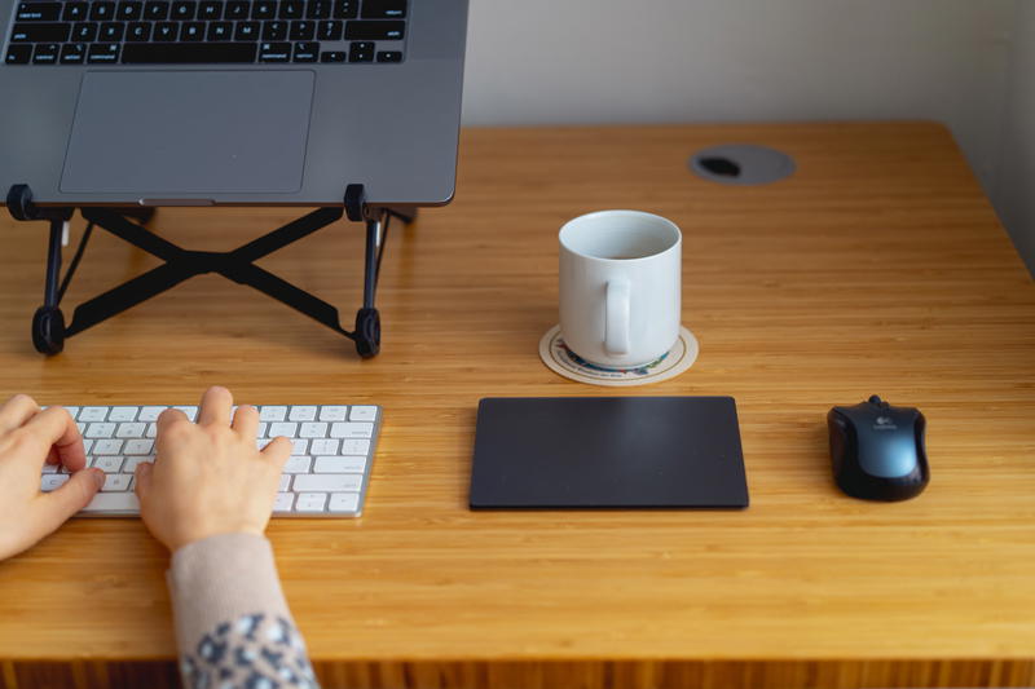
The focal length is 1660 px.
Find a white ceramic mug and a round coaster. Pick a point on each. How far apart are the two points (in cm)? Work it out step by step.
White ceramic mug: at (620, 287), depth ~ 117.6 cm
Round coaster: at (617, 375), depth ~ 122.2 cm
Gap in the image plane ~ 6.3 cm
Depth gap = 122.2 - 117.6 = 4.6 cm
Straight-line distance = sqrt(gap in the image plane**2 + depth gap**2) = sqrt(6.3**2 + 4.6**2) = 7.8 cm
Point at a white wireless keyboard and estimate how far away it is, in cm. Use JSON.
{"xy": [303, 477], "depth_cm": 112.4}
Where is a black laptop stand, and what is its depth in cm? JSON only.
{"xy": [201, 263], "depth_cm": 130.9}
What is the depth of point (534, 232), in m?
1.423
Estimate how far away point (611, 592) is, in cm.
102.8
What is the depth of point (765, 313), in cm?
128.9
